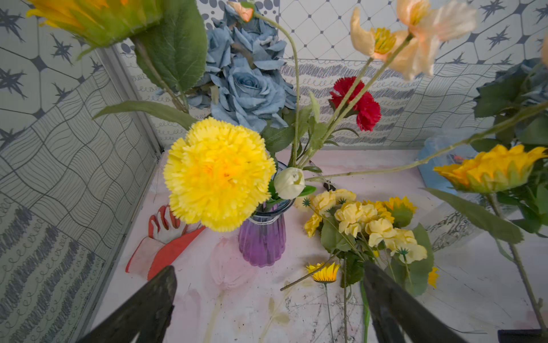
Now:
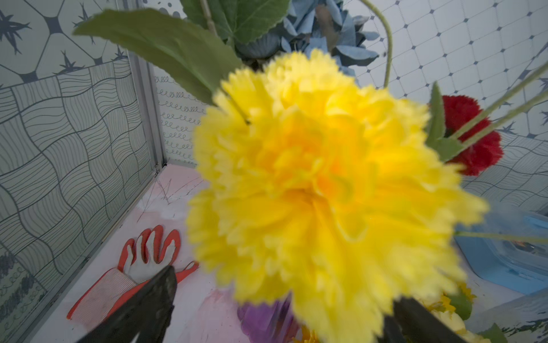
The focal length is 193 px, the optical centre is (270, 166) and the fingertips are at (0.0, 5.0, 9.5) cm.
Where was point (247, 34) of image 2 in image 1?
[185, 85]
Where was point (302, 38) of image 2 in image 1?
[226, 67]
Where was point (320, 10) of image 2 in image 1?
[234, 45]
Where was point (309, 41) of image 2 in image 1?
[234, 64]
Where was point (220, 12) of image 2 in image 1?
[166, 70]
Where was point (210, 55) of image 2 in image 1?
[165, 111]
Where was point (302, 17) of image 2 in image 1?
[221, 56]
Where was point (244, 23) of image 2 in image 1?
[182, 77]
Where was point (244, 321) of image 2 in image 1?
[244, 252]
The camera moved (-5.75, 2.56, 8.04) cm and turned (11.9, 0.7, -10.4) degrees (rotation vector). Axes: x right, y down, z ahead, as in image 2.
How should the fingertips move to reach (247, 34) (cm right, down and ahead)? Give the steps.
Same point in image 1: (185, 85)
Lens distortion: small
With the camera's turn undone = (185, 85) rotated by (-11.9, -0.7, 10.4) degrees = (200, 116)
Disparity in y = 116 - 34 = 82 px
Pixels from centre = 116 - 166 = -50 px
Depth = (focal length · move down - pixels from centre · move ahead) / disparity = (193 · 2.56 - (-50) · 8.04) / 82 = (494.08 - (-402)) / 82 = 896.08 / 82 = 10.9 cm
Right of the camera ≈ -1.3 cm
Down from the camera ≈ -7.0 cm
From the fingertips = (right, down, depth) - fingertips = (-1.3, -7.0, 10.9) - (0.0, 5.0, 9.5) = (-1.3, -12.0, 1.4) cm
Would closing now pinch that exact spot? no
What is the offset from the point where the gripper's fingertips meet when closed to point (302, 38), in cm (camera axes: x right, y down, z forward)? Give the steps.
Same point in image 1: (226, 67)
Lens distortion: small
With the camera's turn undone = (226, 67) rotated by (-11.9, -0.7, 10.4) degrees = (241, 107)
Disparity in y = 107 - 38 = 69 px
Pixels from centre = 107 - 166 = -59 px
Depth = (focal length · move down - pixels from centre · move ahead) / disparity = (193 · 2.56 - (-59) · 8.04) / 69 = (494.08 - (-474.36)) / 69 = 968.44 / 69 = 14.0 cm
Right of the camera ≈ 2.4 cm
Down from the camera ≈ -8.8 cm
From the fingertips = (right, down, depth) - fingertips = (2.4, -8.8, 14.0) - (0.0, 5.0, 9.5) = (2.4, -13.8, 4.5) cm
Would closing now pinch that exact spot? no
